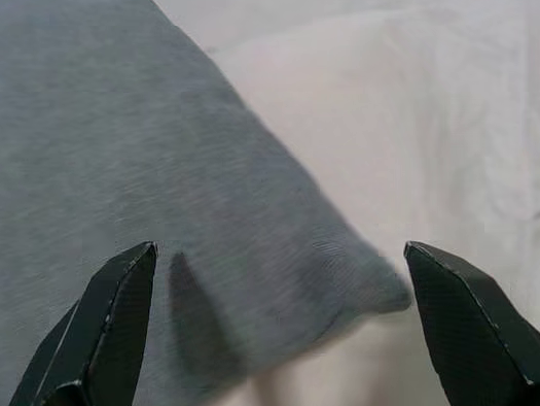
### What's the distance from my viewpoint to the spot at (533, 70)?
25.1 cm

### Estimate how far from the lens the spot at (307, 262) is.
13.6 cm

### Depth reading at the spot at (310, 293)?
13.4 cm

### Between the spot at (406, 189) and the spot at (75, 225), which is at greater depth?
the spot at (406, 189)

